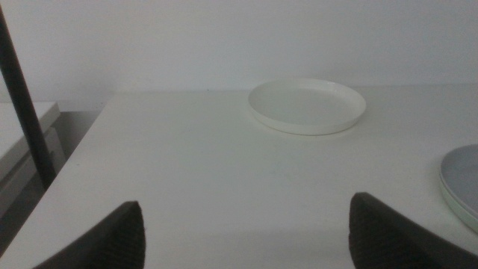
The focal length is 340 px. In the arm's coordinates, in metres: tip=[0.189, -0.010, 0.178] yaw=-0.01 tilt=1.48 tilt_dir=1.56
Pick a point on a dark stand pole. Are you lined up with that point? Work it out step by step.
Dark stand pole: at (22, 97)
Spot straight below the gripper: below the image
Offset right in the image: about -0.257 m
Offset up in the image: about 0.287 m
Image right, in the arm's axes = (cos(yaw), sin(yaw)) = (cos(-0.01), sin(-0.01)) = (1.000, -0.010)
Image up, in the arm's axes = (-sin(yaw), cos(yaw)) = (0.010, 1.000)
Move = offset right * image right + offset up * image up = -0.257 * (1.000, -0.010) + 0.287 * (0.010, 1.000) = (-0.254, 0.290) m
Goal = tip + move = (0.189, -0.010) + (-0.254, 0.290) = (-0.065, 0.280) m
Length of the move = sqrt((-0.254)^2 + 0.290^2) = 0.386 m
Lined up (within 0.02 m)? 0.386 >= 0.02, so no
